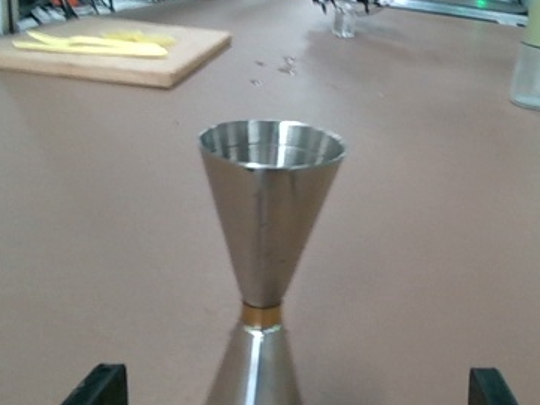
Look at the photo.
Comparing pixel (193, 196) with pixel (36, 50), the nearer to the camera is pixel (193, 196).
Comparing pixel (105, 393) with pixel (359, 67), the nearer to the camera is pixel (105, 393).
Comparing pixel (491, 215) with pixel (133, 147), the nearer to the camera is pixel (491, 215).
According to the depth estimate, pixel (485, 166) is 52.2 centimetres from the camera.
